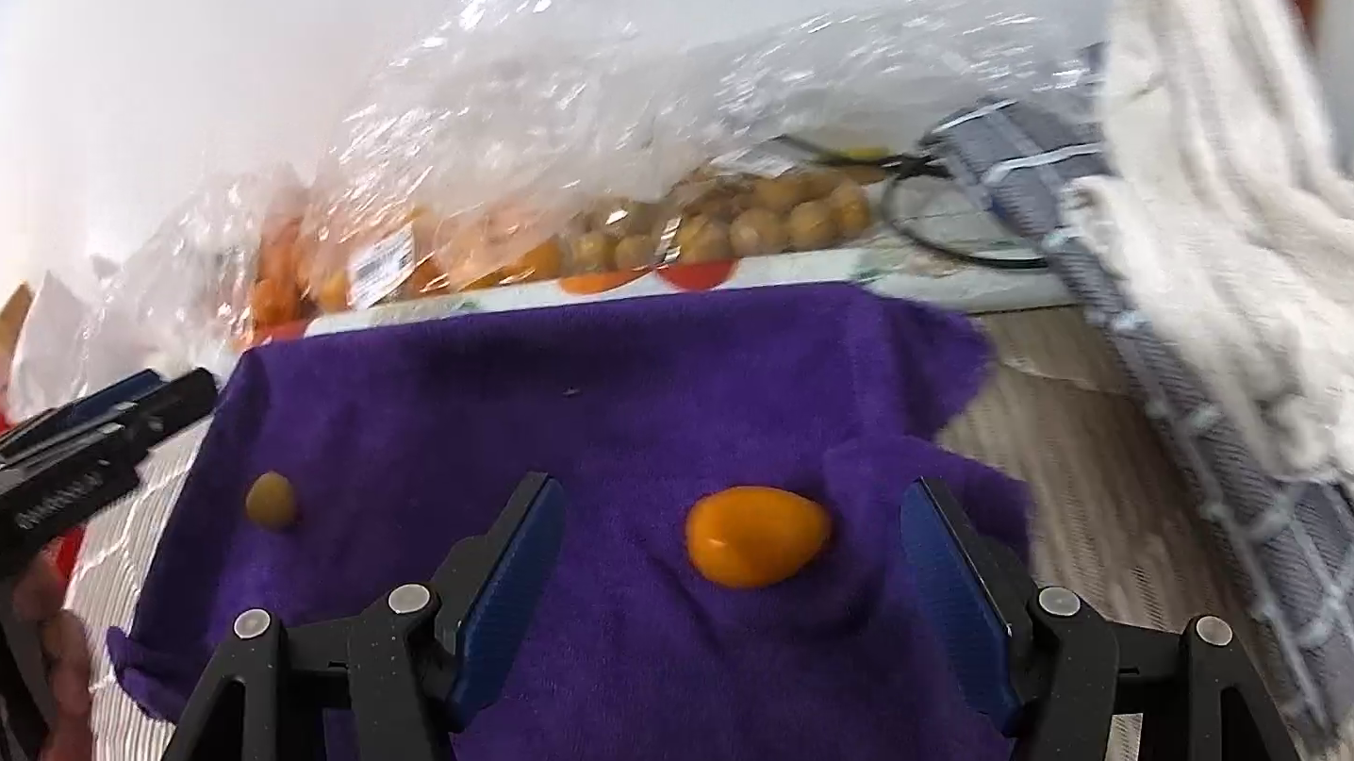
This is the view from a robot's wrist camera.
Which way should I slide the crop box to centre the small yellow-brown fruit @ column 272, row 499, right or left?

Left.

Which edge of the photo, left or right, is the grey checked cloth @ column 1193, row 406 nearer to?

Right.

